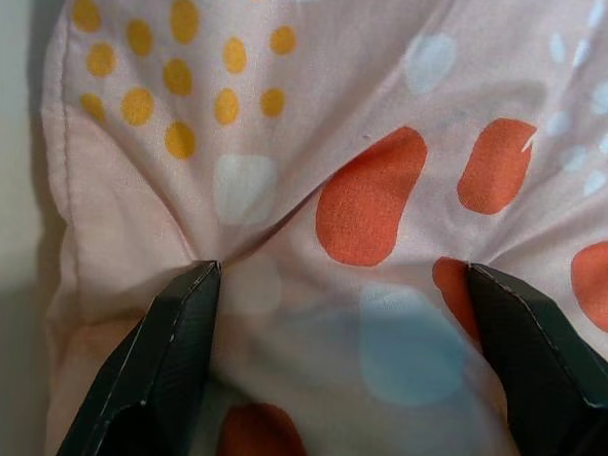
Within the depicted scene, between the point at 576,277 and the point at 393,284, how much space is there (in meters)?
0.06

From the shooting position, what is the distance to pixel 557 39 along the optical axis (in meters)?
0.10

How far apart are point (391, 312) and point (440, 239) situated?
1.00 inches

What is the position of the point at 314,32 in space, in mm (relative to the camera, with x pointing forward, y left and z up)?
(91, -2, 43)

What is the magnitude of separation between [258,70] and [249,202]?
1.27 inches

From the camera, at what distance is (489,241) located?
4.42 inches

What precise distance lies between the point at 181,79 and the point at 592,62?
103mm

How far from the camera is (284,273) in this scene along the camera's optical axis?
0.343 feet

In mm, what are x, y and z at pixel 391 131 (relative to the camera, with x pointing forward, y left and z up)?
(97, -21, 23)

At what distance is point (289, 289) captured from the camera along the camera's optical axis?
4.05 inches

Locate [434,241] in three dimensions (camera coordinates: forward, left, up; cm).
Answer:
(10.8, -3.4, -0.3)

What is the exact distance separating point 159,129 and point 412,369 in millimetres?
78

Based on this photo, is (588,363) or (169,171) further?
(169,171)

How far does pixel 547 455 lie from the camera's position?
0.07 meters

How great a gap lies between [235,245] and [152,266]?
21mm

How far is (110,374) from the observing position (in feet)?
0.24

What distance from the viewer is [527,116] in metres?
0.10

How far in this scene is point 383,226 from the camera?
0.10 metres

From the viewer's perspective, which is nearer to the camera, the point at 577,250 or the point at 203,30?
the point at 203,30

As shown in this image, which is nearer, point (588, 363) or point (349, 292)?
point (588, 363)

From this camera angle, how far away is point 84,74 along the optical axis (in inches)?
3.55
